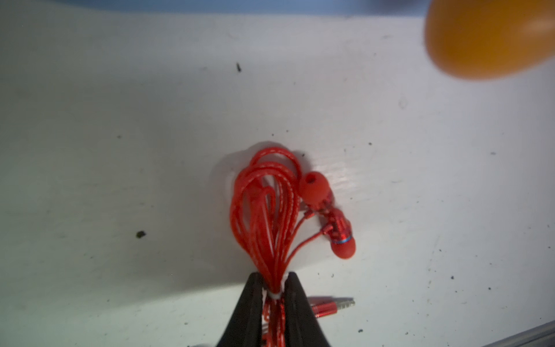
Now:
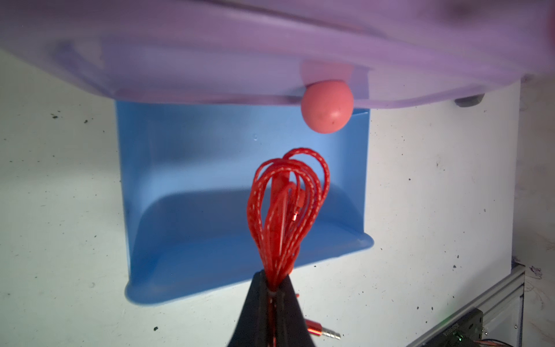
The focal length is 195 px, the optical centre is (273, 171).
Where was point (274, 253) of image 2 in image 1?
moved
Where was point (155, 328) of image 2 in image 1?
[140, 233]
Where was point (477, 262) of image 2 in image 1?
out of view
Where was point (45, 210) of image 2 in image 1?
out of view
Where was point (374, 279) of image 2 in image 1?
out of view
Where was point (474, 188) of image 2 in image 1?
out of view
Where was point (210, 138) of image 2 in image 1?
out of view
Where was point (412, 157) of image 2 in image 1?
out of view
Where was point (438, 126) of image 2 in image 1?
out of view
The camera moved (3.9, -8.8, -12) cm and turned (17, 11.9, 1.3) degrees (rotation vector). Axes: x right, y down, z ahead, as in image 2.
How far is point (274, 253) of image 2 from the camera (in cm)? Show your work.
Match in image 1: it moved, so can't triangulate
Depth by eye ≈ 8.7 cm
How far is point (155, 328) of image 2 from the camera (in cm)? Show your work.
Match in image 1: (140, 233)
Lens distortion: small, but non-square pixels can throw off triangulation
Depth by eye ≈ 17.6 cm
